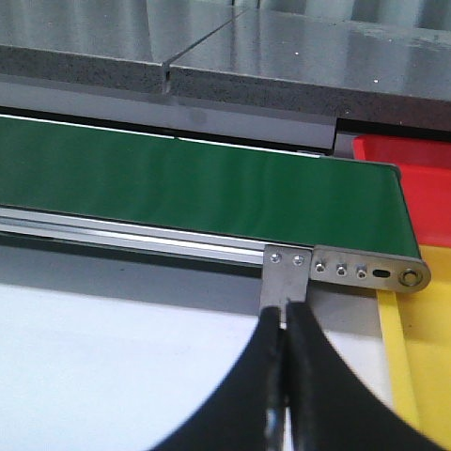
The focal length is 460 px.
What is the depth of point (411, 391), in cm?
27.6
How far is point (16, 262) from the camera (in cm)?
38.2
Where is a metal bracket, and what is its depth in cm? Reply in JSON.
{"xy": [287, 265], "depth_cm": 32.3}
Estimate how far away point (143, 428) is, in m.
0.269
